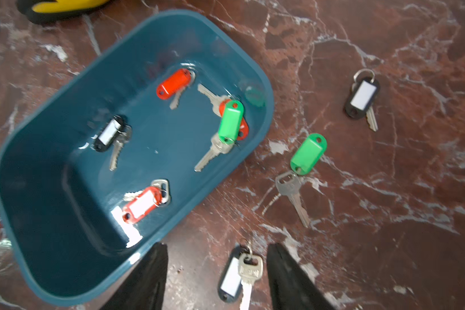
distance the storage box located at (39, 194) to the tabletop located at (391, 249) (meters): 0.347
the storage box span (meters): 0.244
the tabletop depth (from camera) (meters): 0.177
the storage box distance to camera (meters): 0.193
